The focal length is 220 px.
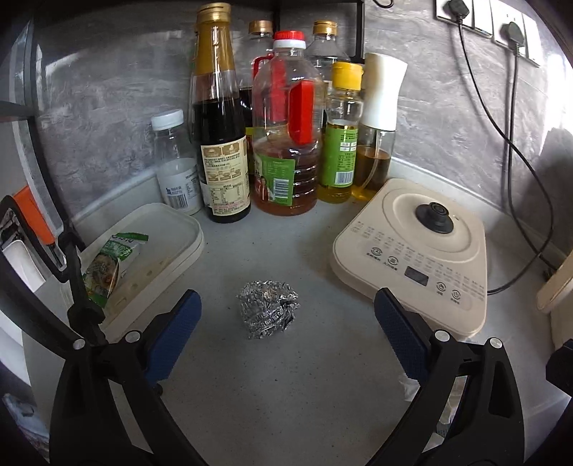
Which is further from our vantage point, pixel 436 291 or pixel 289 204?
pixel 289 204

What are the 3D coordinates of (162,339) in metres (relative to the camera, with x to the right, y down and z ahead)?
(-0.047, 0.042, 0.068)

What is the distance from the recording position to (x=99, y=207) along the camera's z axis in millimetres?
207

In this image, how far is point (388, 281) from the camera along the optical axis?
0.165m

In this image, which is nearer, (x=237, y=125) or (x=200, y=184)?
(x=237, y=125)

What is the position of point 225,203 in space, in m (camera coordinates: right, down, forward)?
(-0.069, -0.030, 0.243)

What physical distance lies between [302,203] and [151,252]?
0.181 meters

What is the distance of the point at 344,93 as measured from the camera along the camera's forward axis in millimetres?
213

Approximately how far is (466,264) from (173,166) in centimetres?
35.0

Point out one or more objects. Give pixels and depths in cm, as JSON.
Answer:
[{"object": "worktop", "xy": [287, 402], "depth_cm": 11.9}]

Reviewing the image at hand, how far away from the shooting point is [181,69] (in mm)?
216

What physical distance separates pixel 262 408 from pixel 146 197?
28.0 centimetres

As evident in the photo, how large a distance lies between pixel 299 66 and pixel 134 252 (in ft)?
0.819

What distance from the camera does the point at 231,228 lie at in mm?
258

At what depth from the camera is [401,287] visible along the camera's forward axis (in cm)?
16.1

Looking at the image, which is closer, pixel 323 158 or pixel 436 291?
pixel 436 291

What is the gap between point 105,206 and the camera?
21.2 centimetres

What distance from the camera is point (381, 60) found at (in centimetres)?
18.3
